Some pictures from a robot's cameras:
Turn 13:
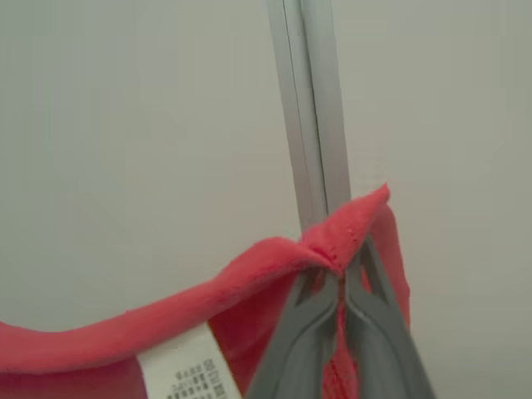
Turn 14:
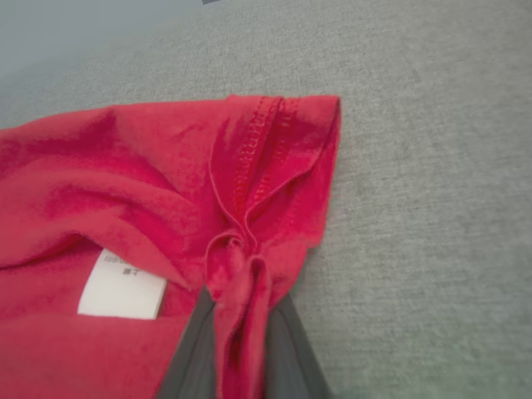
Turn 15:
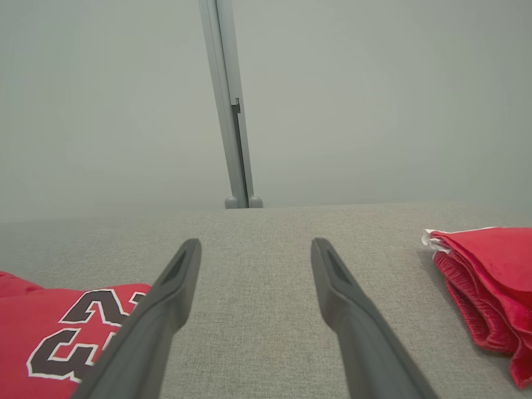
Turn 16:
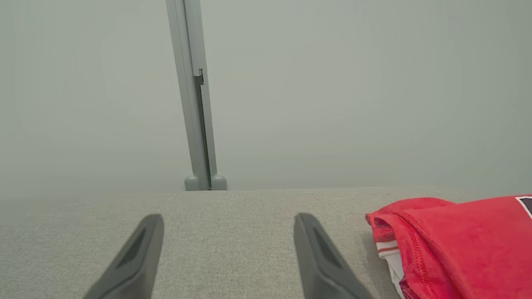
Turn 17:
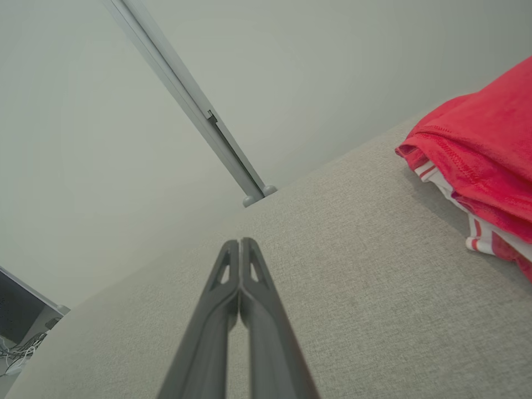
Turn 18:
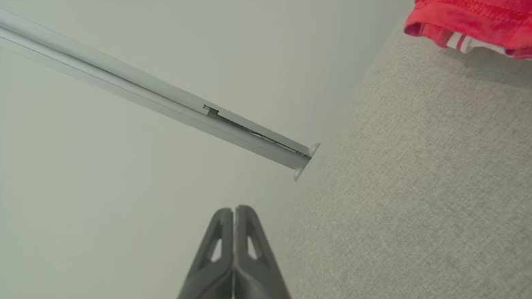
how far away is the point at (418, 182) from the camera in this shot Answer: 9.8 in.
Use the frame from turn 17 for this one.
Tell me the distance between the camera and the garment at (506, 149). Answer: 8.2 in.
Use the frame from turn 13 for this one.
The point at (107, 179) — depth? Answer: 25.1 in.
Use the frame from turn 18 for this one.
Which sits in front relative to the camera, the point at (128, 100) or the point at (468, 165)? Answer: The point at (468, 165).
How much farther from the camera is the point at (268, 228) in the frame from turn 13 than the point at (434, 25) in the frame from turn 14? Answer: 15.7 in.
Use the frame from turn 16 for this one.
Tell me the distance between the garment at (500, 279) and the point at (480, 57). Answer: 24.3 in.
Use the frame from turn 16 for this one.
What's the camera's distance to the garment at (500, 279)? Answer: 10.1 in.
